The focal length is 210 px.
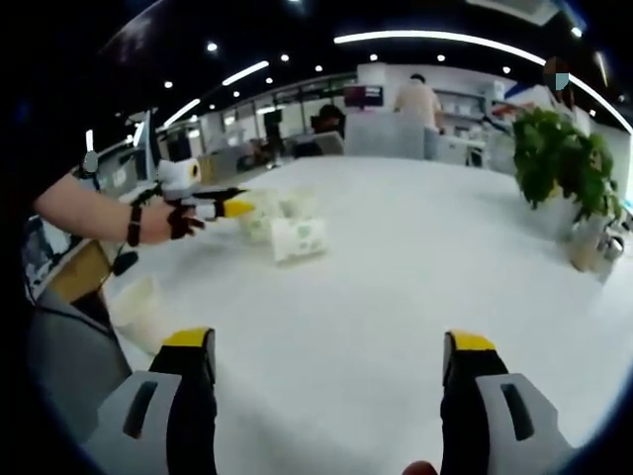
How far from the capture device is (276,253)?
0.30m

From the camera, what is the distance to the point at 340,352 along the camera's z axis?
188 millimetres

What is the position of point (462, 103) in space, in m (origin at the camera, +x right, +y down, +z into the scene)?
(3.015, -3.079, 3.203)

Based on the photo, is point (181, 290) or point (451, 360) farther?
point (181, 290)

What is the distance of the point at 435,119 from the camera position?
1882mm

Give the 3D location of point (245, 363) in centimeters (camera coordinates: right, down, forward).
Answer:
(-8.5, 12.8, 18.1)

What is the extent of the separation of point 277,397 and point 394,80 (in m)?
5.49

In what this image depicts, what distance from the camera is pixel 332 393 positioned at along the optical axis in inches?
5.94

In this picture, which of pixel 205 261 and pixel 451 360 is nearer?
pixel 451 360

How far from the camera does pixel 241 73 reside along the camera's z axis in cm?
326.0

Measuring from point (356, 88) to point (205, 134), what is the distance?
14.617 ft

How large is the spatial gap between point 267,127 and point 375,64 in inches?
121.10

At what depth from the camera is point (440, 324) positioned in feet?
0.64

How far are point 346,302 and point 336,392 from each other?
113 millimetres

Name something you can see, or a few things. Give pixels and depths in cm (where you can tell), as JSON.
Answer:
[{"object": "plant", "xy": [559, 158]}, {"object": "bare white table", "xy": [396, 287], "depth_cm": 25.7}]

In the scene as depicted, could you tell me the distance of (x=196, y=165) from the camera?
0.30m

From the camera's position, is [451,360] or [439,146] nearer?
[451,360]

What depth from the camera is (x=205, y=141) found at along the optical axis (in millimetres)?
4638
